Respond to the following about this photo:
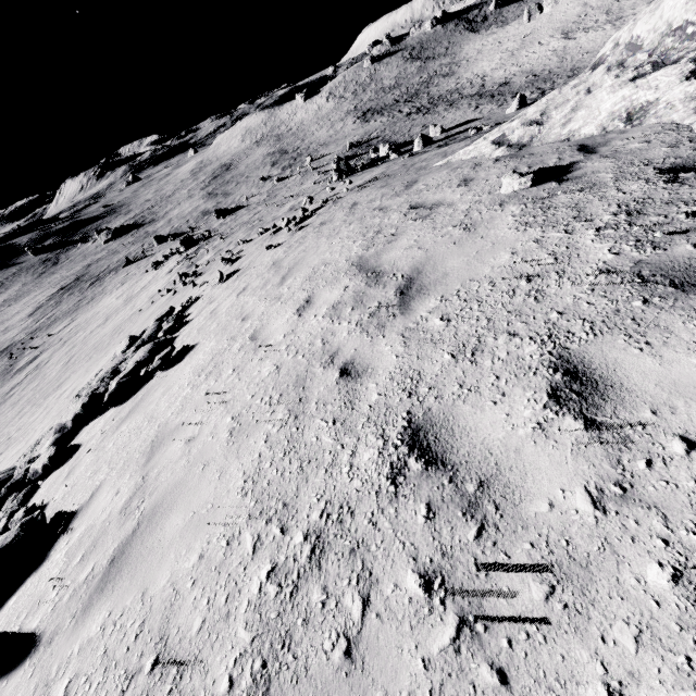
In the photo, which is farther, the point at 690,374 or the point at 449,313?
the point at 449,313

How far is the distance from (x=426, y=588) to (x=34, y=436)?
1705cm

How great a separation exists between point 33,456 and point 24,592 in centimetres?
674

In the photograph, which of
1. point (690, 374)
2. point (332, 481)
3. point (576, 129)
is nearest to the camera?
point (690, 374)

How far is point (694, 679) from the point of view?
47.2 inches

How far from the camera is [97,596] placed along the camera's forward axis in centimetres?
305

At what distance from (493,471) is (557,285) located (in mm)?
1888

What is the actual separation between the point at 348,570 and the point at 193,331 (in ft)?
27.3

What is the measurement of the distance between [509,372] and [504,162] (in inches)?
236

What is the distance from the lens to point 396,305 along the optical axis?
4211mm

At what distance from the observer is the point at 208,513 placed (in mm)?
3047

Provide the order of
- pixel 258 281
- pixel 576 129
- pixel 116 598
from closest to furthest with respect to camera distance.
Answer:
pixel 116 598, pixel 576 129, pixel 258 281

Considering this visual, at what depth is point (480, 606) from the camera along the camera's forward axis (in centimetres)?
164

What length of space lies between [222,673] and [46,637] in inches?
90.1

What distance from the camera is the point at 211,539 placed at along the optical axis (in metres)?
2.79

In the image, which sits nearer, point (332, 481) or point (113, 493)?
point (332, 481)

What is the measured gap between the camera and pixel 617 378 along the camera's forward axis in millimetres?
2154

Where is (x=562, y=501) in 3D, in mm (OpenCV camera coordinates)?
(1110, 795, 1798)

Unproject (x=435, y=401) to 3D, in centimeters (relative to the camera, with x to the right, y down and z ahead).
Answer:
(69, 42, 274)

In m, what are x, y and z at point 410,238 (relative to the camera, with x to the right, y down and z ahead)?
(1.02, -1.78, 5.68)

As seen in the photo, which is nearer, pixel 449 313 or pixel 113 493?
pixel 449 313

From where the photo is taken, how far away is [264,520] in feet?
8.79

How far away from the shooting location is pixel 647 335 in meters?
2.28
